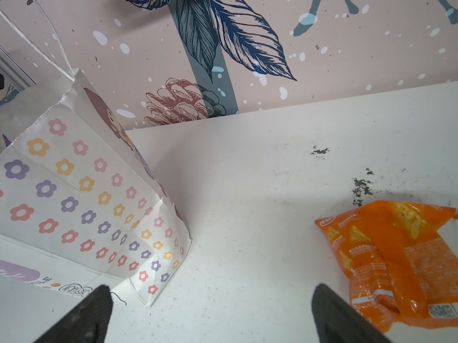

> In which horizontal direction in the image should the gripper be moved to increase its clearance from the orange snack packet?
left
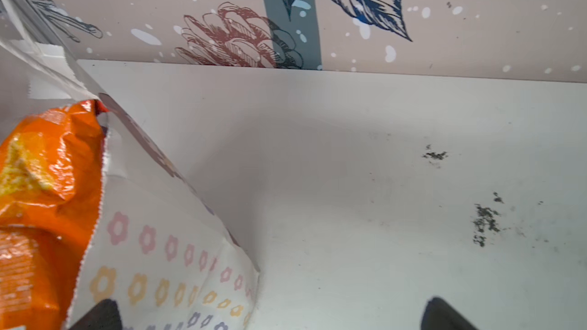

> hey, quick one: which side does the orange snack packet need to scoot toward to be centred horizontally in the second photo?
right
